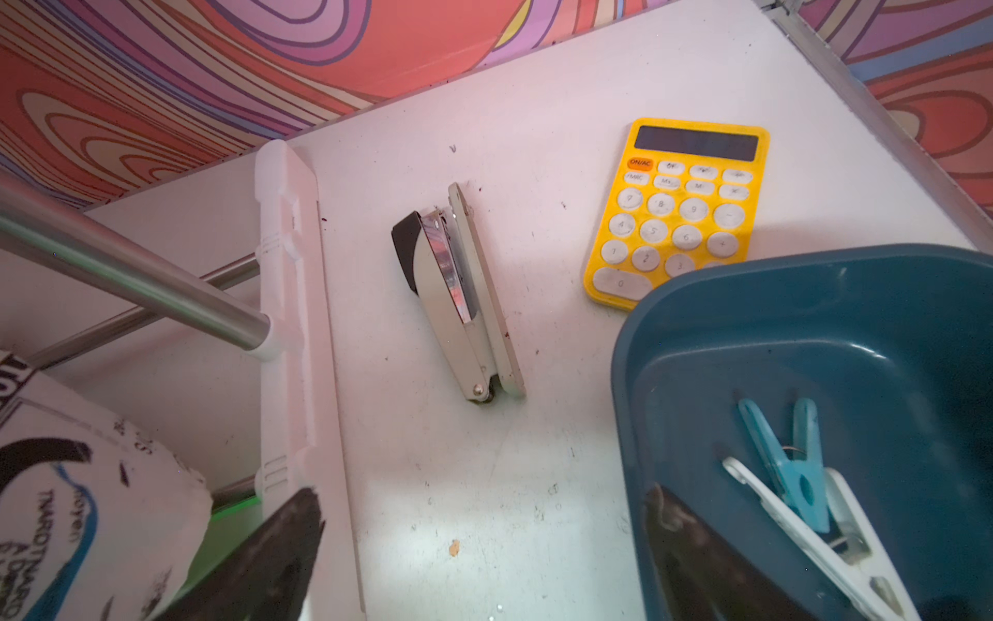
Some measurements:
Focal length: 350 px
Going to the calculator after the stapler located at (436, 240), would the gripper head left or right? right
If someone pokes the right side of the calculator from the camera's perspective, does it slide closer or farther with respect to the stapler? closer
